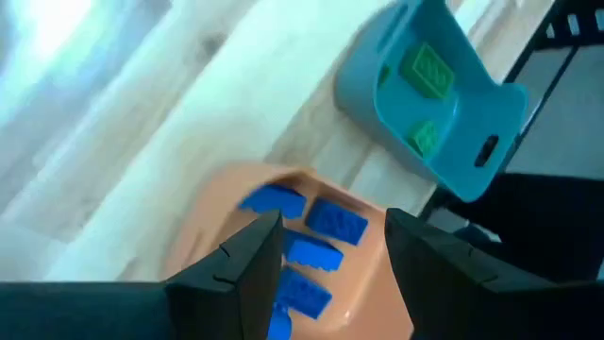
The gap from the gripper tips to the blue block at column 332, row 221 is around 20.4 cm.
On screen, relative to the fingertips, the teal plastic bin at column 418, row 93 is higher.
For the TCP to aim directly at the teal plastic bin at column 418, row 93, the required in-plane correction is 12.0 cm right and 2.2 cm up.
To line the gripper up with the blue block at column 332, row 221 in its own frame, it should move 1.7 cm right and 9.6 cm down.
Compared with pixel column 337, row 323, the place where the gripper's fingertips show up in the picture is higher.
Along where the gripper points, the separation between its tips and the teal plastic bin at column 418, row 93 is 26.6 cm.
